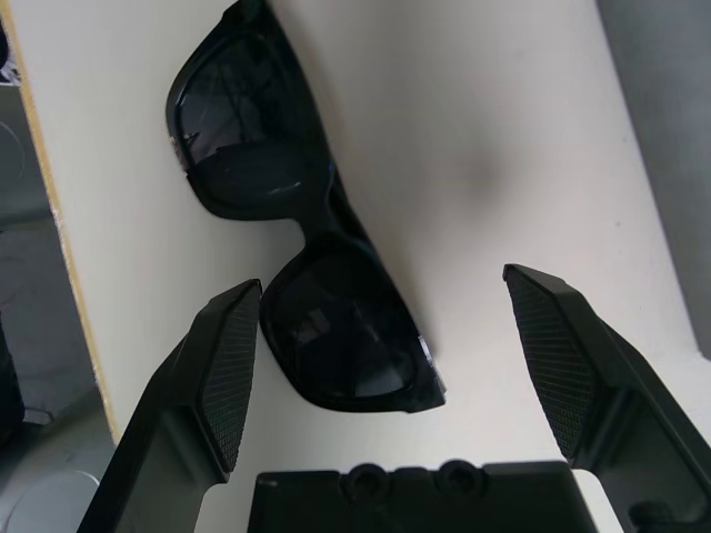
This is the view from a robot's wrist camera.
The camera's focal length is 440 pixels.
distance from camera to the spot at pixel (94,245)? (in mm) Return JSON.
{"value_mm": 157}
Which is farther from the spot the photo was taken from, the spot at pixel (562,331) or the spot at pixel (318,191)? Return JSON.
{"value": "spot at pixel (318,191)"}
Is the spot at pixel (109,24) at less than 80 millimeters from the camera? Return JSON.
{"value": false}
In the actual world, the spot at pixel (427,375) is how far from the spot at pixel (94,245)? (in mm) Return JSON.
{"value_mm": 129}
If I drew a straight line from the spot at pixel (618,121) to the spot at pixel (109,24), how long would it be? (in mm) Return JSON.
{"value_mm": 186}
Is the spot at pixel (427,375) more distant from the camera than 100 millimeters? Return JSON.
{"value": true}
Estimate how far the spot at pixel (562,331) lies from the spot at pixel (224,199) in the physical scene. (in mm) Return JSON.
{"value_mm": 114}
